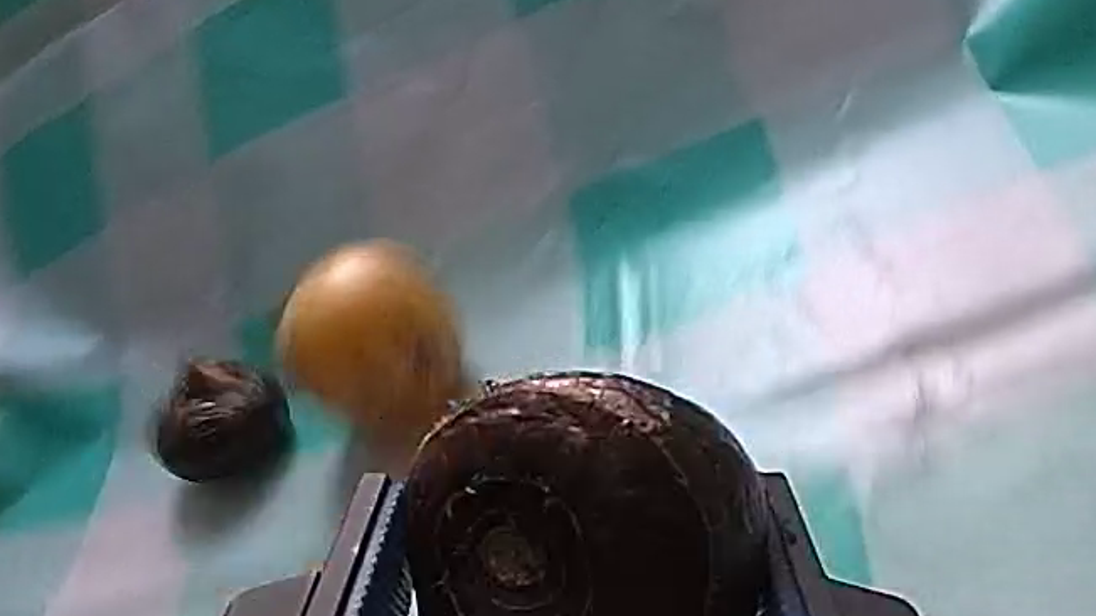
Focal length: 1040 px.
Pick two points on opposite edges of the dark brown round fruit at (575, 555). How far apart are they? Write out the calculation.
Actual size ≈ 4.0 cm
Opposite edges: (406, 555), (768, 555)
Size in pixels = 768 − 406 = 362 px
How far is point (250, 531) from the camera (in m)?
0.24
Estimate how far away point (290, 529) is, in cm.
23.8
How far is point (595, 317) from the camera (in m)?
0.25
